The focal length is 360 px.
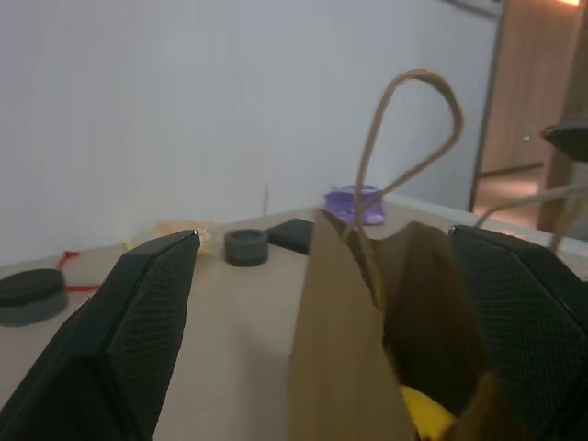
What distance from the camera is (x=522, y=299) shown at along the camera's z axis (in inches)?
2.82

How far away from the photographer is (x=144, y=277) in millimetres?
70

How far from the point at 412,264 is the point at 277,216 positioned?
0.53m

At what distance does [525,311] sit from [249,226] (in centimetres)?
64.9

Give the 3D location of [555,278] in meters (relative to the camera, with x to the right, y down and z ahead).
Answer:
(0.049, 0.011, 0.068)

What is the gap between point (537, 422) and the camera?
0.223 feet

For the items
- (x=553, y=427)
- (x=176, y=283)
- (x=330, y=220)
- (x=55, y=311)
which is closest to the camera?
(x=553, y=427)

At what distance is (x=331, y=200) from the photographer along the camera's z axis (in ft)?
2.41

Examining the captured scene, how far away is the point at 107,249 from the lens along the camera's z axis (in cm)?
57.4

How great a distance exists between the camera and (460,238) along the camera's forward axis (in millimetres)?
98

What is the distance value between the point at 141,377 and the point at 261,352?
0.29m

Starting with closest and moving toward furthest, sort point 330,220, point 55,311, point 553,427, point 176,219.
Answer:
point 553,427 → point 330,220 → point 55,311 → point 176,219

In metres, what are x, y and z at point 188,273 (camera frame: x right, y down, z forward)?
(-0.028, 0.014, 0.094)

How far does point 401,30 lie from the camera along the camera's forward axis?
0.85 m

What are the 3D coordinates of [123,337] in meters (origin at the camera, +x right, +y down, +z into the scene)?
(-0.029, 0.020, 0.061)

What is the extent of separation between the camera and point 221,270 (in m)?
0.52

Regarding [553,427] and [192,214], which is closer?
[553,427]

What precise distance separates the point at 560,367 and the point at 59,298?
0.47 m

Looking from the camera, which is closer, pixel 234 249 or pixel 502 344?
pixel 502 344

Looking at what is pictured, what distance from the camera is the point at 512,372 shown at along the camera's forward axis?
75 mm

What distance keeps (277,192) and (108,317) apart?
0.71 m

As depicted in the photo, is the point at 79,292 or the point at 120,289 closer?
the point at 120,289
